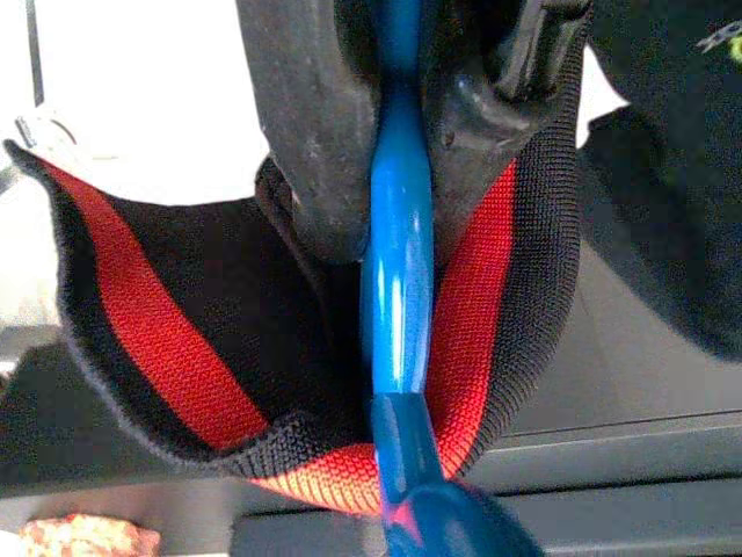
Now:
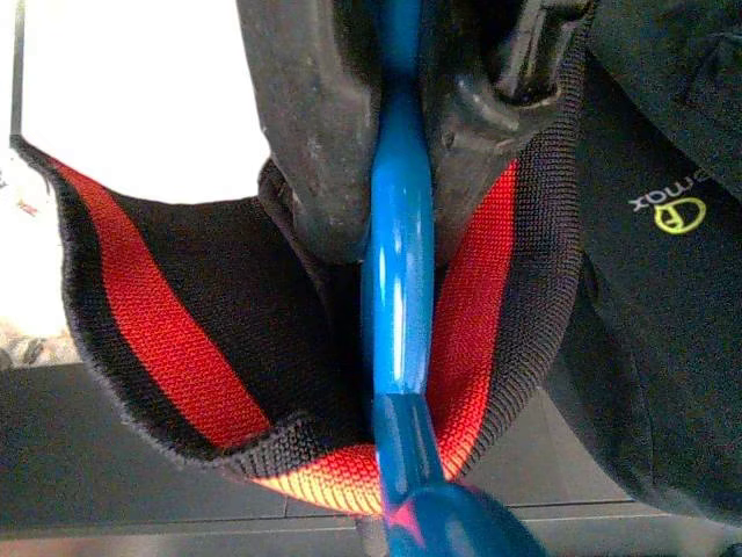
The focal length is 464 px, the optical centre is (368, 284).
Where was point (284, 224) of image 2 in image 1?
on the gripper
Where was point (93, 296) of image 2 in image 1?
on the gripper
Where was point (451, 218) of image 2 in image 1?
on the gripper
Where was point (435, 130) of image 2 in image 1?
on the gripper
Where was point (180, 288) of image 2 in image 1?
on the gripper
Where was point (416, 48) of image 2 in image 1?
on the gripper
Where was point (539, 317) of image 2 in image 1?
on the gripper
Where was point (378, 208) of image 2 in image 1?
moved
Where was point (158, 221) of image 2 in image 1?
on the gripper
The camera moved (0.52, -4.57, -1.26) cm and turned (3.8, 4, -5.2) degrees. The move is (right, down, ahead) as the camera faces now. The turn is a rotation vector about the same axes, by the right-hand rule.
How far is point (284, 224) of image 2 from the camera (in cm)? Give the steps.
Match in image 1: it moves with the camera, so can't triangulate
Depth by eye: about 9.7 cm
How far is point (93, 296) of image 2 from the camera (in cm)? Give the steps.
Match in image 1: it moves with the camera, so can't triangulate
Depth by eye: about 7.1 cm
